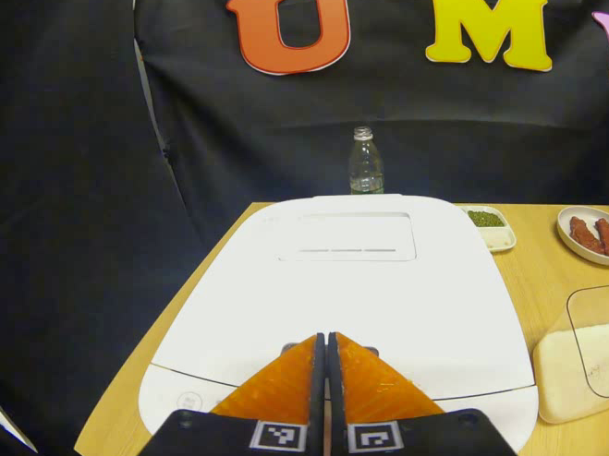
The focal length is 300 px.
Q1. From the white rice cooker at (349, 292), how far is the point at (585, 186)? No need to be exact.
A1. 840 millimetres.

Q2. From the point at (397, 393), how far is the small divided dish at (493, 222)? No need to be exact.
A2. 530 millimetres.

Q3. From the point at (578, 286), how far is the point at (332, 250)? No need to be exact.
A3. 406 millimetres.

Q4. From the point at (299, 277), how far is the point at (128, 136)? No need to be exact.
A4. 669 millimetres.

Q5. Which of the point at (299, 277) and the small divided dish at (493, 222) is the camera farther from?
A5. The small divided dish at (493, 222).

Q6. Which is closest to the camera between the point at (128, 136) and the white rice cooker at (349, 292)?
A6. The white rice cooker at (349, 292).

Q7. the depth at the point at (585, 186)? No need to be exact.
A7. 535 millimetres.

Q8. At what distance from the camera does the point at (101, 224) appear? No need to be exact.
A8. 602 millimetres.

